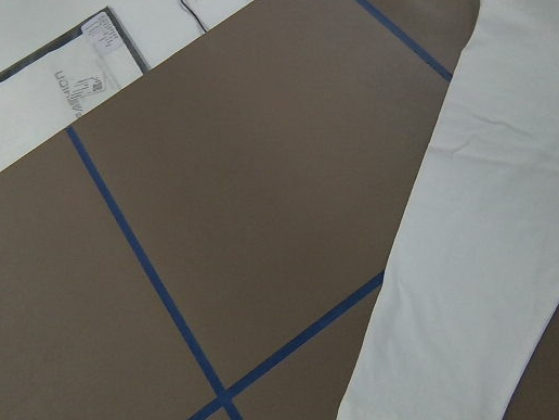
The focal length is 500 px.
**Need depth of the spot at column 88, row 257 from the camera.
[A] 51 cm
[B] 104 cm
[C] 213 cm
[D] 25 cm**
[A]

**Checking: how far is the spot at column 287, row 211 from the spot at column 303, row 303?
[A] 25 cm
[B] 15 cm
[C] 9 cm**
[C]

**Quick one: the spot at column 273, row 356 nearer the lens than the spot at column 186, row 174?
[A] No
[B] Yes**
[B]

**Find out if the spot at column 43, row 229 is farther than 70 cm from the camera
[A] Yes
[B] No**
[B]

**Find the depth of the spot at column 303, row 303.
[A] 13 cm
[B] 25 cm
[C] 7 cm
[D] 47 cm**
[D]

